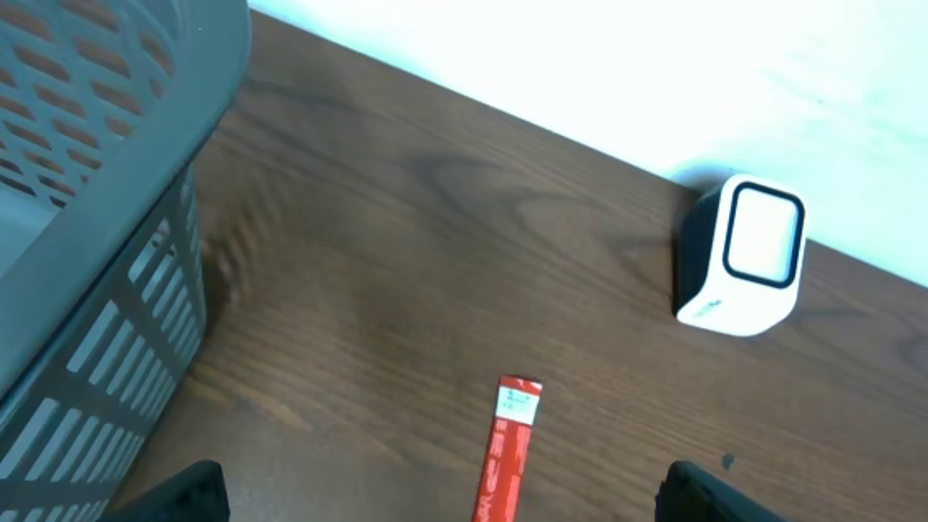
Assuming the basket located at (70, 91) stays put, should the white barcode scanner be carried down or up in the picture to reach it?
up
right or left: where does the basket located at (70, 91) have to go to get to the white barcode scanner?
right
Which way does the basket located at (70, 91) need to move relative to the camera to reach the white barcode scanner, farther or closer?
farther
